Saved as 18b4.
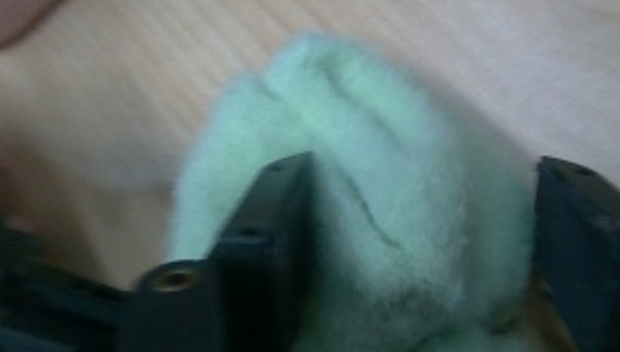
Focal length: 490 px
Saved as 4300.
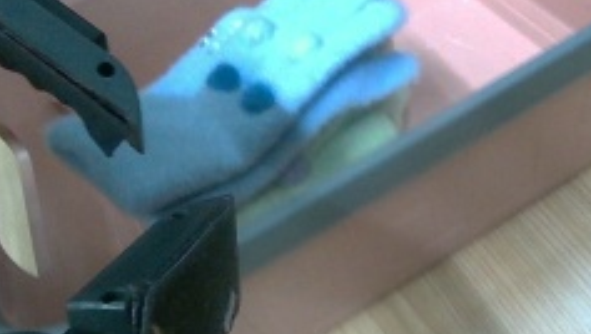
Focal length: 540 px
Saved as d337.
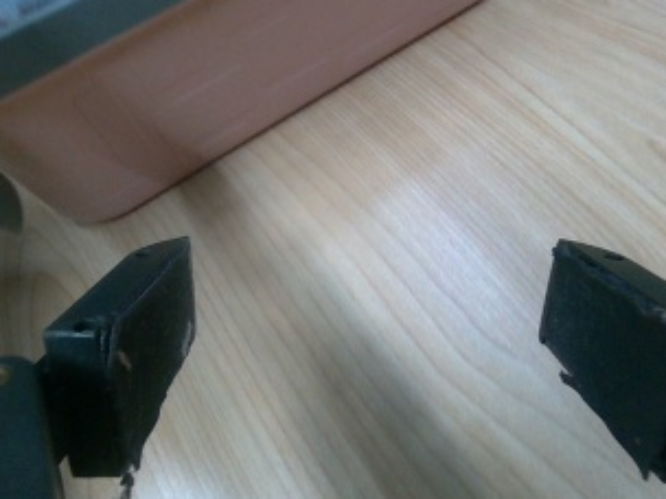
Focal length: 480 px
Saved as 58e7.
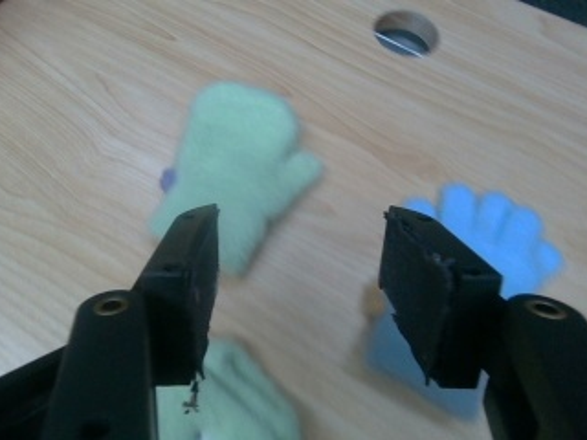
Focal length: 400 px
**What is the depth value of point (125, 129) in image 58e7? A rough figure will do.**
Around 0.25 m.

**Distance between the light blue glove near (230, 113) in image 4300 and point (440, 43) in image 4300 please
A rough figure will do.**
Around 0.14 m, point to point.

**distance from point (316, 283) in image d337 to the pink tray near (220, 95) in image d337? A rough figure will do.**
Approximately 0.08 m.

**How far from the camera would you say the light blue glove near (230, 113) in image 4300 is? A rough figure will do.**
0.20 m.

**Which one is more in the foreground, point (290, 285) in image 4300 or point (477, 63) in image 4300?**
Point (290, 285) in image 4300, it seems.

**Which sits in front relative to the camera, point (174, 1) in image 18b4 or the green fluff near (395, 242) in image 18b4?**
The green fluff near (395, 242) in image 18b4 is closer.

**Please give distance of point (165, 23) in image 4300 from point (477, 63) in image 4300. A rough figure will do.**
That's roughly 0.16 m.

